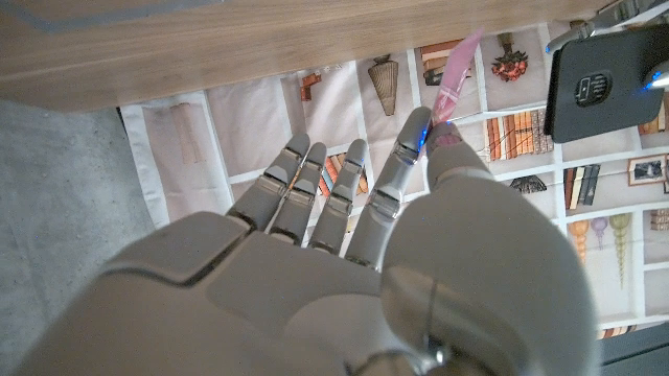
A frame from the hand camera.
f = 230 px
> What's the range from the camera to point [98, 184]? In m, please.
Depth: 0.550 meters.
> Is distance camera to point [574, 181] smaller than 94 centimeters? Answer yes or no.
yes
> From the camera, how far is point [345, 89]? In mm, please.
Maybe 574 millimeters.
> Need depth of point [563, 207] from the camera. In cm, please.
The depth is 63.0 centimeters.
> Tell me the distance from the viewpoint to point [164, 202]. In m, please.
Roughly 0.548 meters.
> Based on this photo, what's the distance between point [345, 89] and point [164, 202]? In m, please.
About 0.500 meters, straight-line.
